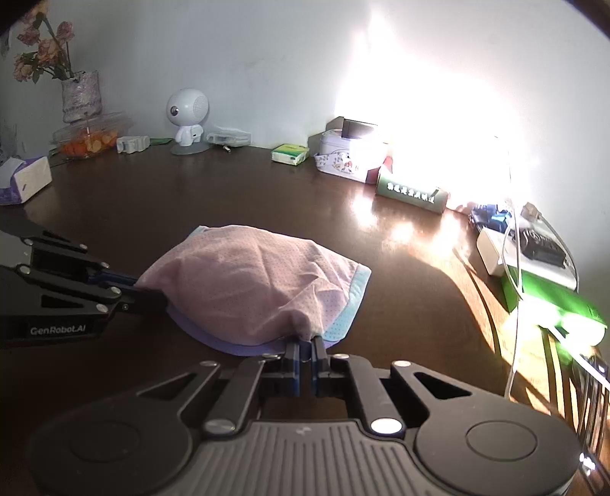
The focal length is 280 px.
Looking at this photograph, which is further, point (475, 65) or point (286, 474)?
point (475, 65)

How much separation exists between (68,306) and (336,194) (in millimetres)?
341

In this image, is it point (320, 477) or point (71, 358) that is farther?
point (71, 358)

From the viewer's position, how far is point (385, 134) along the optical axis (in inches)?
15.97

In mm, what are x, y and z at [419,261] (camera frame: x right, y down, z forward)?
(119, -17, 276)

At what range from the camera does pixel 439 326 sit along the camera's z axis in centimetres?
21.4

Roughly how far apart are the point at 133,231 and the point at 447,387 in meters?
0.326

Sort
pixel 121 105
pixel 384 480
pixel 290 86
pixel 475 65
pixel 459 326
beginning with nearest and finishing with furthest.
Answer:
pixel 384 480
pixel 459 326
pixel 475 65
pixel 290 86
pixel 121 105

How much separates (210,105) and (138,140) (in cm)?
17.5

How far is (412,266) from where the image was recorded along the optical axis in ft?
0.884

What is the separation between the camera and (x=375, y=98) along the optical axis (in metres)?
0.394

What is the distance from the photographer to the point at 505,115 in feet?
1.023

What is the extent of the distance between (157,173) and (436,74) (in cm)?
48.2

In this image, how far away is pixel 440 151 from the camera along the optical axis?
400 mm

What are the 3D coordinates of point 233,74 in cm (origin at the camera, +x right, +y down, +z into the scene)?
(-13.9, -40.5, 44.5)

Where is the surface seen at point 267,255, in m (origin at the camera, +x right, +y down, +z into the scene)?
(-0.022, -0.014, 0.176)

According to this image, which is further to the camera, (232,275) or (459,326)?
(459,326)

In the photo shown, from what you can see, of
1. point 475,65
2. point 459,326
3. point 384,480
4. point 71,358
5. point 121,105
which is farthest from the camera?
point 121,105

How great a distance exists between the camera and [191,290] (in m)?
0.178

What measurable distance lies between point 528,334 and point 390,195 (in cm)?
26.0

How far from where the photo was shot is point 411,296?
238mm

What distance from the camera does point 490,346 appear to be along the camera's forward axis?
0.199m

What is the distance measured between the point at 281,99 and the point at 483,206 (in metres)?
0.393
